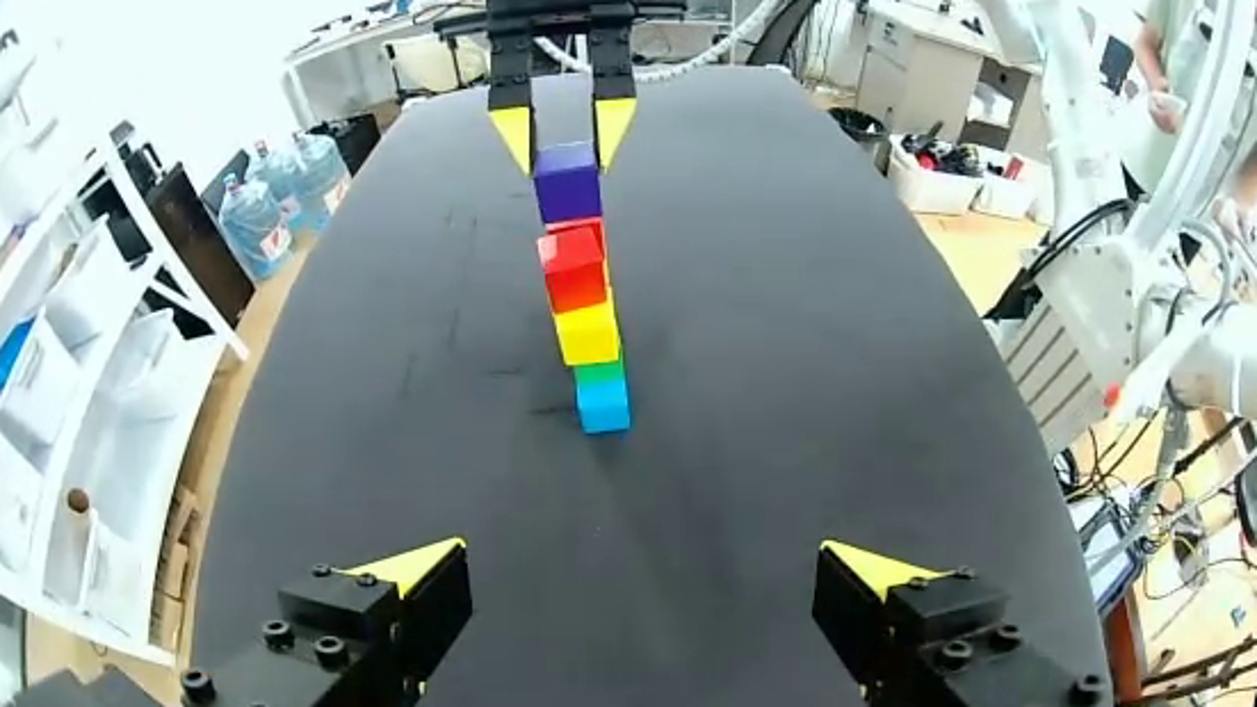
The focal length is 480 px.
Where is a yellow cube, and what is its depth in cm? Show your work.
Pixel: (585, 329)
Opposite edges: (560, 338), (616, 327)
Size in the image = √((616 − 560)² + (338 − 327)²) = 57 px
Physical size ≈ 3.0 cm
Depth = focal length × physical size ÷ size in the image = 480 × 3.0 ÷ 57 = 25.3 cm
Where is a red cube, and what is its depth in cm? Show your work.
Pixel: (569, 254)
Opposite edges: (543, 275), (601, 262)
Size in the image = √((601 − 543)² + (275 − 262)²) = 59 px
Physical size ≈ 2.9 cm
Depth = focal length × physical size ÷ size in the image = 480 × 2.9 ÷ 59 = 23.6 cm
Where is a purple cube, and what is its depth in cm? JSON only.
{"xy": [564, 179], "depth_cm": 21.2}
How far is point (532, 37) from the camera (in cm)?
21.1
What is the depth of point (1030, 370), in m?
0.542
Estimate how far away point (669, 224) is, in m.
0.438
